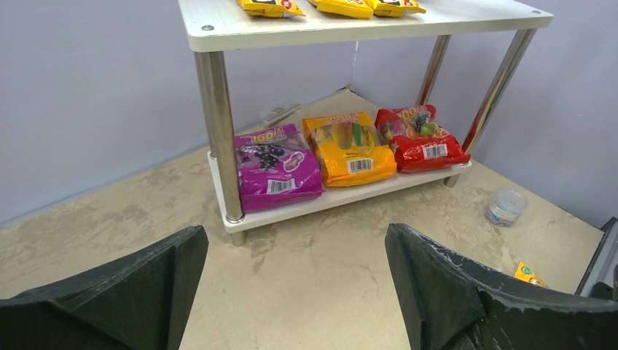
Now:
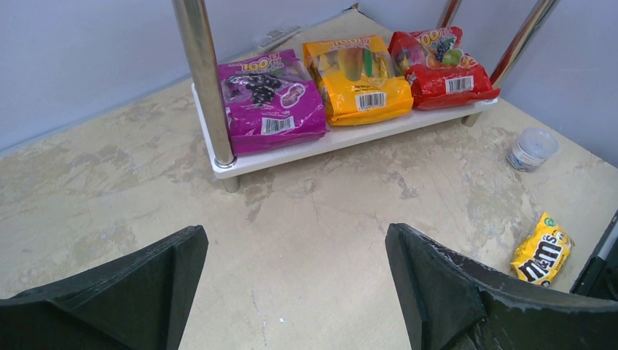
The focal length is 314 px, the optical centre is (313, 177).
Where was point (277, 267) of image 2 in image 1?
[278, 315]
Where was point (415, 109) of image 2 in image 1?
[399, 172]
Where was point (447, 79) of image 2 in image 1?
[424, 147]
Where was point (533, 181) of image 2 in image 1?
[511, 234]
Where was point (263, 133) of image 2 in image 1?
[268, 193]
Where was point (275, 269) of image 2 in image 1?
[276, 316]
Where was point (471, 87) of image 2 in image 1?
[446, 153]
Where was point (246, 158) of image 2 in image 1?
[253, 215]
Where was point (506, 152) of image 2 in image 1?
[484, 209]
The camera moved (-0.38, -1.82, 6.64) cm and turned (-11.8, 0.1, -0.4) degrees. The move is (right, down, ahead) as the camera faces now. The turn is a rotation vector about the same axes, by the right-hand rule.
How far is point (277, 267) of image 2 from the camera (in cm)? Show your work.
In image 1: (278, 315)
Lens distortion: small
Corrected for the turn = (278, 315) rotated by (11.8, -0.1, 0.4) degrees = (279, 243)
Parallax in y = 243 - 267 = -24 px
Pixels from centre = 243 - 177 = 66 px
Depth = (focal length · move down - pixels from centre · move ahead) / parallax = (314 · (-1.82) - 66 · 6.64) / (-24) = (-571.48 - 438.24) / (-24) = -1009.72 / (-24) = 42.1 cm
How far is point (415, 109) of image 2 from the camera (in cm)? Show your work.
In image 1: (399, 172)
Lens distortion: small
Corrected for the turn = (399, 172) rotated by (11.8, -0.1, 0.4) degrees = (401, 107)
Parallax in x = 401 - 415 = -14 px
Pixels from centre = 401 - 313 = 88 px
Depth = (focal length · move right - pixels from centre · move ahead) / parallax = (314 · (-0.38) - 88 · 6.64) / (-14) = (-119.32 - 584.32) / (-14) = -703.64 / (-14) = 50.3 cm
